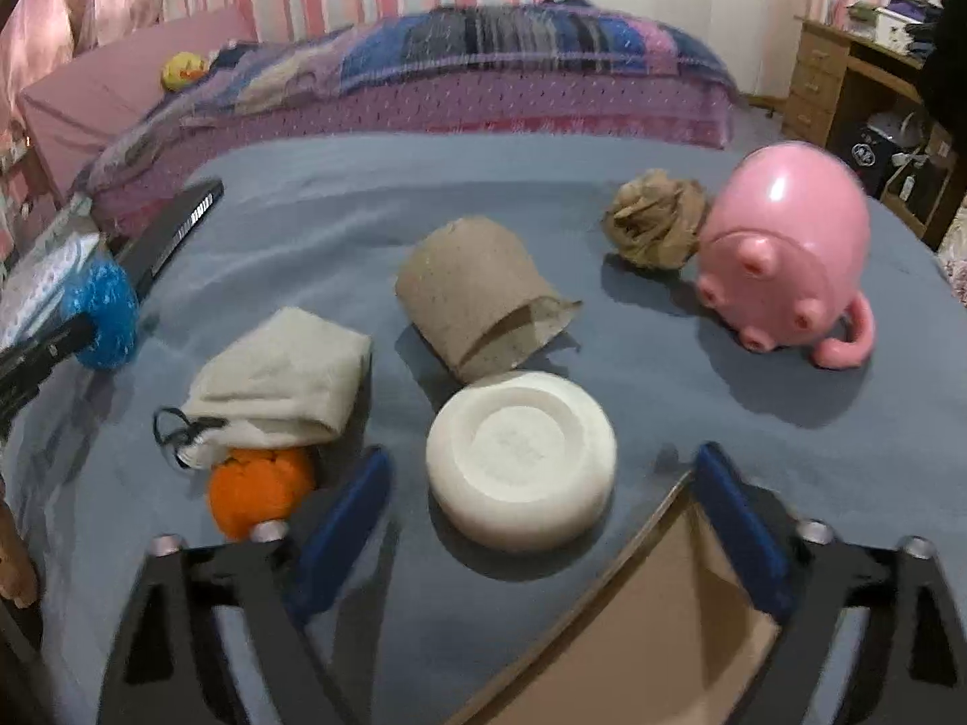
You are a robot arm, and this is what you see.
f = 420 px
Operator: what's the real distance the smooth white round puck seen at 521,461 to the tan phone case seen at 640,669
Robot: about 7.2 centimeters
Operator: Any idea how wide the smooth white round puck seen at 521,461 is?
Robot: about 5.7 centimeters
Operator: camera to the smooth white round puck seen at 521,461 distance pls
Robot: about 11.6 centimeters
